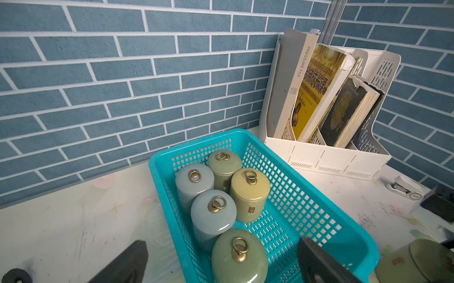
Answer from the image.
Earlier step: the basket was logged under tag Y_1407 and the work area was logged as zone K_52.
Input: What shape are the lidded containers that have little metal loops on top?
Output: Rounded cylinders
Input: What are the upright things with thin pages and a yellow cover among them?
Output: Books or magazines
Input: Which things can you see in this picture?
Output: A turquoise basket, canisters with metal loops on their lids, a white holder with books or magazines, a pale tabletop and a blue brick-patterned wall.
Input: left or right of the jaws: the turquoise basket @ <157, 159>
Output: Left
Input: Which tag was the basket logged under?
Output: Y_1407
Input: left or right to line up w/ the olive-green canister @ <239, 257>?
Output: Right
